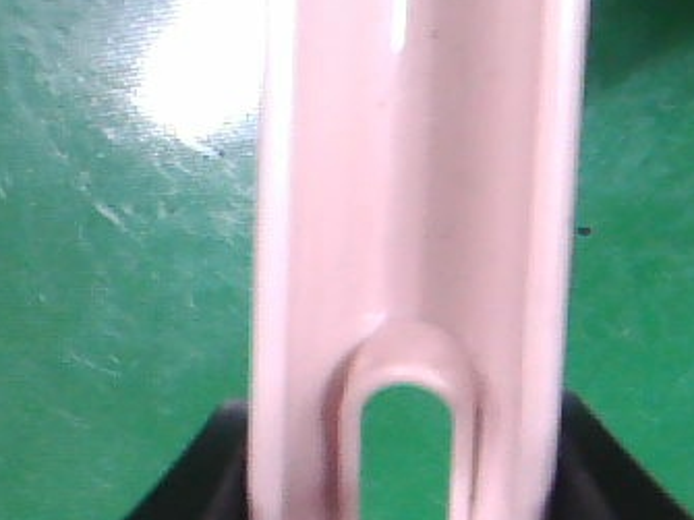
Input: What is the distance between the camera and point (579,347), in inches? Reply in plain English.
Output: Depth: 8.7 in.
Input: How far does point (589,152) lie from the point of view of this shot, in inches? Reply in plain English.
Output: About 7.8 in.
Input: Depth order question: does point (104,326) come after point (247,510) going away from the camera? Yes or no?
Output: yes
